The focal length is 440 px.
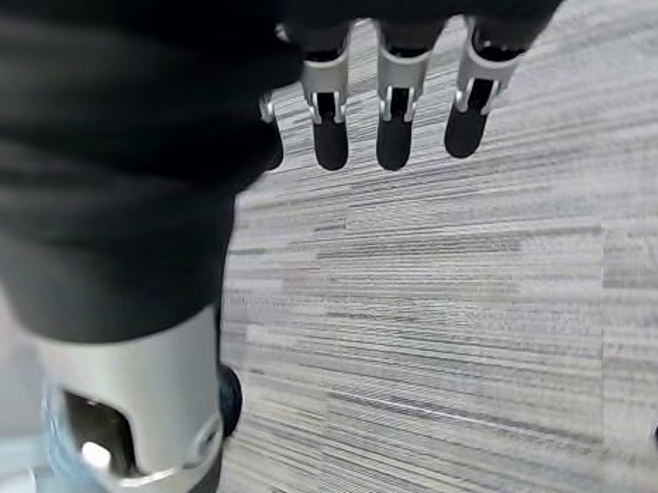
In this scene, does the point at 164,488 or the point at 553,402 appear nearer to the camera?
the point at 164,488

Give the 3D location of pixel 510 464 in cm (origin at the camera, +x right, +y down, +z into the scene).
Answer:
(24.5, 29.5, 61.0)

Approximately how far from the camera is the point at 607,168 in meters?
0.593

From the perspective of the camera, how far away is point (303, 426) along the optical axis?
0.824 metres

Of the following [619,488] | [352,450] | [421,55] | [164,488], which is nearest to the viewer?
[164,488]

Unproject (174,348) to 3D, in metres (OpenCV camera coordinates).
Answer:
(-0.022, 0.015, 0.062)

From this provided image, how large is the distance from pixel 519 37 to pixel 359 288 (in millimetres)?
717

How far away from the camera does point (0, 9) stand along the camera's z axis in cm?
3.7

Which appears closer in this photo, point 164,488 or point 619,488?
point 164,488

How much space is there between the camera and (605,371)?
56.4 centimetres

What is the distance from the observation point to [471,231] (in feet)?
2.280

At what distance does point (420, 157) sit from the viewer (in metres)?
0.774

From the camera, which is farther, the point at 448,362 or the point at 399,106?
the point at 448,362

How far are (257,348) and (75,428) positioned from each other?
895 millimetres

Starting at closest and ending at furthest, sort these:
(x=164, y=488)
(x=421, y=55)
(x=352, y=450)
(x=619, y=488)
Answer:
(x=164, y=488), (x=421, y=55), (x=619, y=488), (x=352, y=450)

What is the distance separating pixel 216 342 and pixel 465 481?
2.239 feet

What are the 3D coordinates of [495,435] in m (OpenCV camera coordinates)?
(0.231, 0.264, 0.627)

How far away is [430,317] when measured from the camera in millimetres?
714

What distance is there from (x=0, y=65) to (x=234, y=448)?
0.994 m

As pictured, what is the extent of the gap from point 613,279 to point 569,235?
0.075 meters

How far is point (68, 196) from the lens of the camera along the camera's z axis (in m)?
0.047

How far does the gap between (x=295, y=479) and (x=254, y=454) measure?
11.2 centimetres

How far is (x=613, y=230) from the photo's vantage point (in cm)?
58.0
